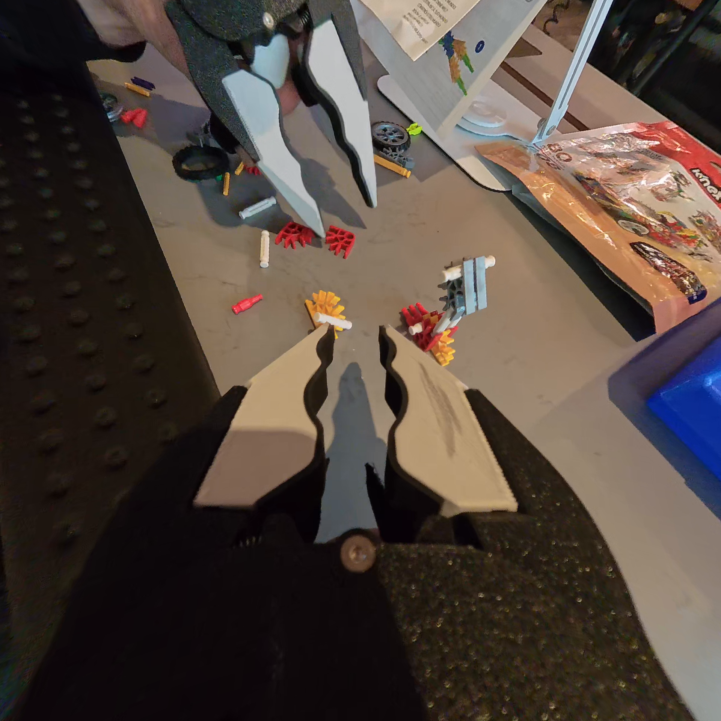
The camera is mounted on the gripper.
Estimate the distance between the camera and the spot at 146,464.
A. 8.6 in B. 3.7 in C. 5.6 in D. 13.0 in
C
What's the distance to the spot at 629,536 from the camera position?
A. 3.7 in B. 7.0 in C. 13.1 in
B
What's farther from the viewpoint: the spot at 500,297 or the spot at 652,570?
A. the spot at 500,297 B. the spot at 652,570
A
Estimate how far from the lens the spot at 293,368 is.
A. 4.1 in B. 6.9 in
A
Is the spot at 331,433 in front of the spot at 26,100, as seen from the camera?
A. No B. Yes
B
